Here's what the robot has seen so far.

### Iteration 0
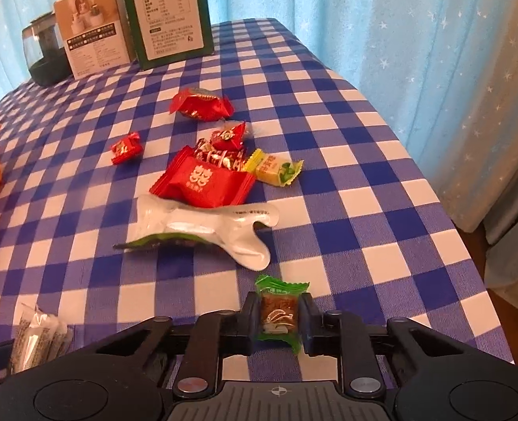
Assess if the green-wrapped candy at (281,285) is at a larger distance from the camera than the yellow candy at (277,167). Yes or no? No.

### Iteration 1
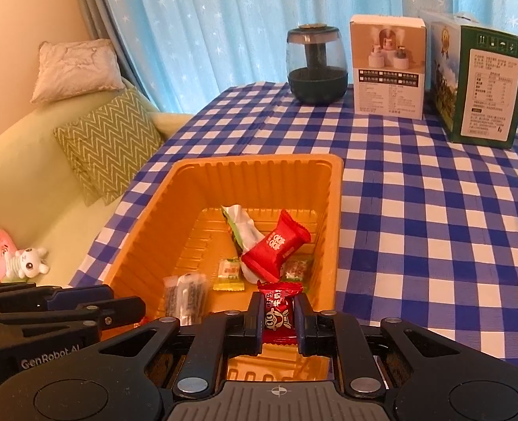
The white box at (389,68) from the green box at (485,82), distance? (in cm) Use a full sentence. A straight line from the white box at (389,68) to the green box at (485,82) would be 17.3 centimetres long.
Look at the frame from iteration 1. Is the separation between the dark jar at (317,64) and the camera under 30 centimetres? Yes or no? No.
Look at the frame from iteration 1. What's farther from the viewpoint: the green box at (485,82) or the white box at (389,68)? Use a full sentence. Of the green box at (485,82) and the white box at (389,68), the one farther from the camera is the white box.
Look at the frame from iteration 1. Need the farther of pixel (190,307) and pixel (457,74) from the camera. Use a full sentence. Seen from the camera, of pixel (190,307) and pixel (457,74) the further one is pixel (457,74).
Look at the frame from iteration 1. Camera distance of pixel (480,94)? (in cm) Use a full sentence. Pixel (480,94) lies at roughly 33.4 centimetres from the camera.
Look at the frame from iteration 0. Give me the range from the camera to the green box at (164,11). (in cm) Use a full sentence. Seen from the camera, the green box at (164,11) lies at a depth of 36.1 centimetres.
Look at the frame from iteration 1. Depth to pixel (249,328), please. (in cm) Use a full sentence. The scene depth at pixel (249,328) is 9.2 centimetres.
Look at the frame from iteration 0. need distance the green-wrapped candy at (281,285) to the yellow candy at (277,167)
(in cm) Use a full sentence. In the real scene, the green-wrapped candy at (281,285) and the yellow candy at (277,167) are separated by 11.7 centimetres, point to point.
